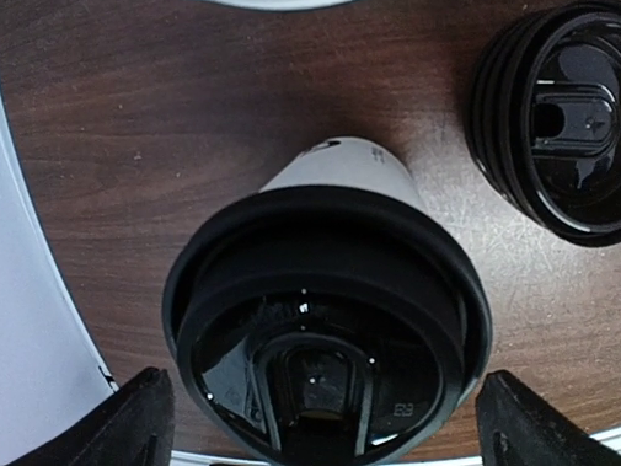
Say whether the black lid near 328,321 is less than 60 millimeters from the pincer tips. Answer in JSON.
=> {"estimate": true}
